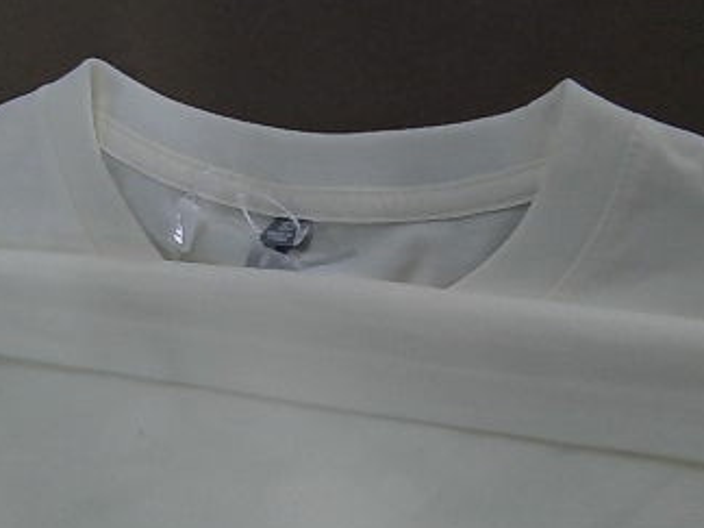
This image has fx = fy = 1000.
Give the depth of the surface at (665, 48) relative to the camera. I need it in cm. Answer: 29.9 cm
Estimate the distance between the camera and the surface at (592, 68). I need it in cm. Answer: 30.5 cm
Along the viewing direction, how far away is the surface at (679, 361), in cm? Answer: 29.3 cm
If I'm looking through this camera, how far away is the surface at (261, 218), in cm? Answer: 33.8 cm
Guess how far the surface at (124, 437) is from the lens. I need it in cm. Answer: 35.3 cm
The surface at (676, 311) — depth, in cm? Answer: 29.7 cm
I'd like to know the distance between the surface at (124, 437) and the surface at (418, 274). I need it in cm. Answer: 12.2 cm
